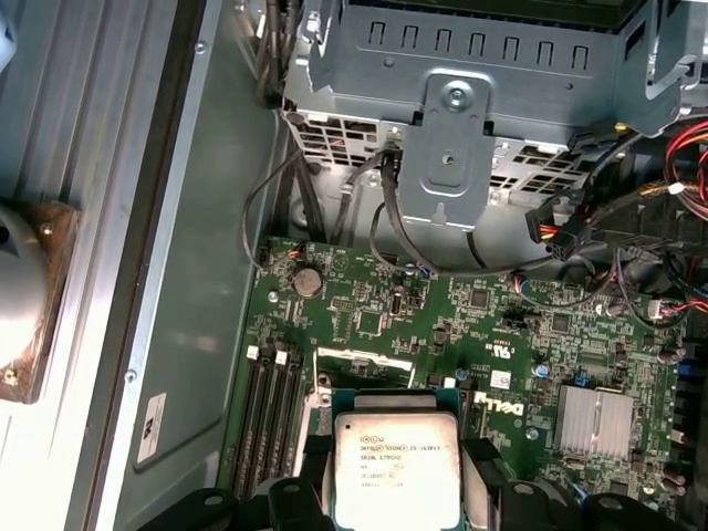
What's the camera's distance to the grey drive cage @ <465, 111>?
24.1 centimetres

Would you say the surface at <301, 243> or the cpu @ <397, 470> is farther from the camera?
the surface at <301, 243>

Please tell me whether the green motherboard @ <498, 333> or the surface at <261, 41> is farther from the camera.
the green motherboard @ <498, 333>

